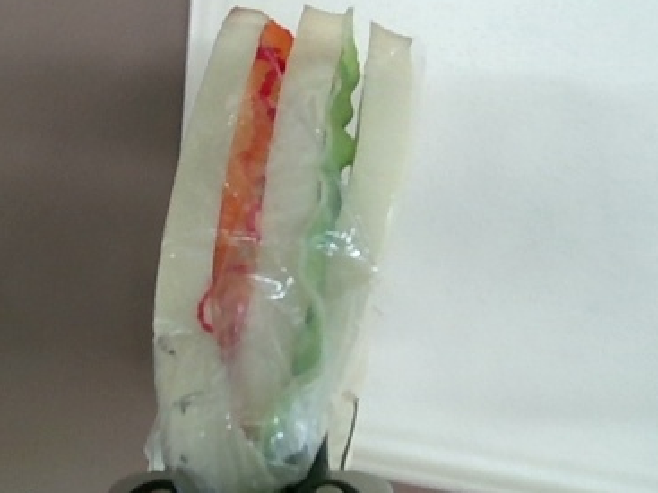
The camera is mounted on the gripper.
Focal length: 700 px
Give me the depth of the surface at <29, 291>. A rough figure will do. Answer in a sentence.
In camera coordinates, the surface at <29, 291> has a depth of 13in.
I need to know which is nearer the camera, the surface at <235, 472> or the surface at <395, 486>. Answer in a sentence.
The surface at <235, 472> and the surface at <395, 486> differ in depth, and the closer of them is the surface at <235, 472>.
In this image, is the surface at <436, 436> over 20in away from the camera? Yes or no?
no
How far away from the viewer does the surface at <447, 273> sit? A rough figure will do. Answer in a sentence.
From the lens, the surface at <447, 273> is about 12in away.
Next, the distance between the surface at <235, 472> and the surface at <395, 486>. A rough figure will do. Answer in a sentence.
The distance separating the surface at <235, 472> and the surface at <395, 486> is roughly 9in.
